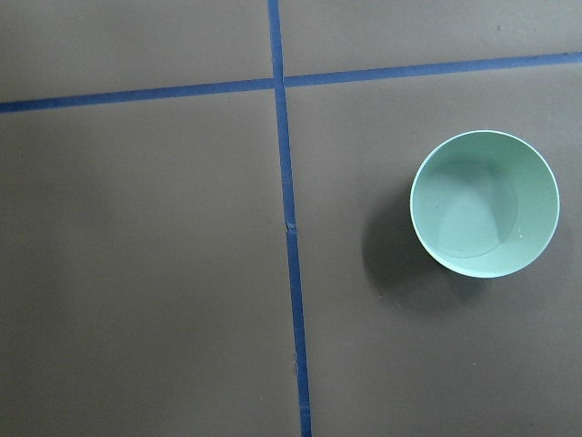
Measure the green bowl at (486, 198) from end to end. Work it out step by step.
Physical size ≈ 12.1 cm
Opposite edges: (484, 130), (484, 277)
Apparent size = 277 - 130 = 147 px
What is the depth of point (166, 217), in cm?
39.4
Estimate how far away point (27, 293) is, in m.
0.40
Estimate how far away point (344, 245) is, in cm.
39.2
